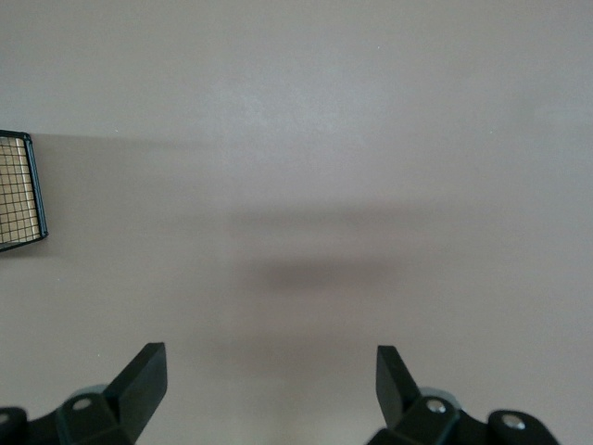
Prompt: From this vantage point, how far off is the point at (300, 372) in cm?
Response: About 57.9 centimeters

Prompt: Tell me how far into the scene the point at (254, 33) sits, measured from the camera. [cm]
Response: About 49.1 centimeters

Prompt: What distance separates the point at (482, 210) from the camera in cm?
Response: About 52.7 centimeters

